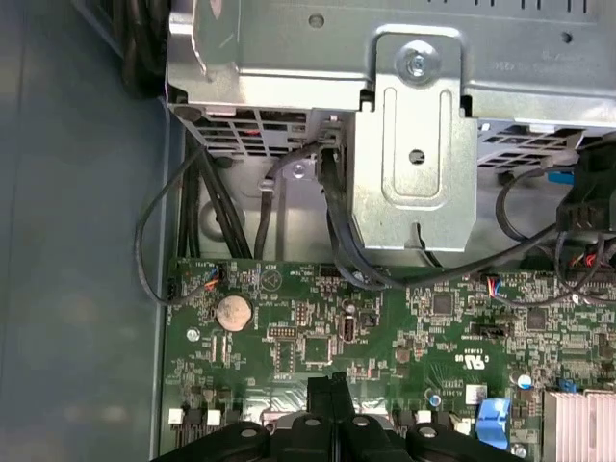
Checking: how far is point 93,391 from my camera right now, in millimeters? 149mm
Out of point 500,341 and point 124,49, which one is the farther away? point 500,341
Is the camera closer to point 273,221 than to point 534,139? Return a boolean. false
